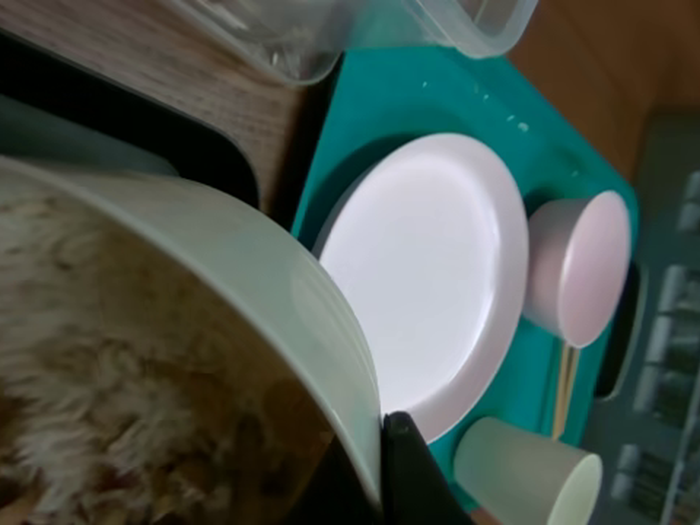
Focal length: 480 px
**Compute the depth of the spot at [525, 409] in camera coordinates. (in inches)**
16.2 in.

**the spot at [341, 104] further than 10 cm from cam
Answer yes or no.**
Yes.

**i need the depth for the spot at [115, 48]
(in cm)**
16.9 cm.

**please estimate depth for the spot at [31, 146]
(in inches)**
6.2 in.

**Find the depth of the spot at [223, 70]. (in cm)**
19.4 cm.

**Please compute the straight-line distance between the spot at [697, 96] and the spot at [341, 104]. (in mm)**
568 mm.

